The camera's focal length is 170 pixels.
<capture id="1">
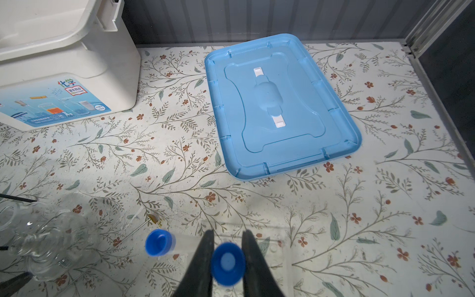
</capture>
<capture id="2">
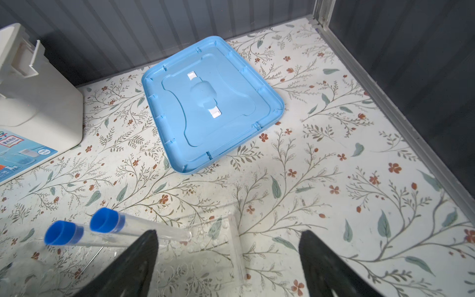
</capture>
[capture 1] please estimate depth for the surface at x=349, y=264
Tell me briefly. 8.9 inches, roughly.
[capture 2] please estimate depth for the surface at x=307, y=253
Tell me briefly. Maybe 3.5 inches.
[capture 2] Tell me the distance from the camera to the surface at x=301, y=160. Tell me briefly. I'd say 11.0 inches.
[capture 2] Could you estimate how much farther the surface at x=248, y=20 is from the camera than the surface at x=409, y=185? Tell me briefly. The gap is 9.9 inches.
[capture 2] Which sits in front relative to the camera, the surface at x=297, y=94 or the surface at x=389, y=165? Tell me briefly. the surface at x=389, y=165
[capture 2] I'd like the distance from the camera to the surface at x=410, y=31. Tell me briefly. It's 11.3 inches away.
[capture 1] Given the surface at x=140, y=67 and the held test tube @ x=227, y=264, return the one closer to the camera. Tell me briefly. The held test tube @ x=227, y=264.
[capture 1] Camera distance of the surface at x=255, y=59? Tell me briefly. About 16.4 inches.
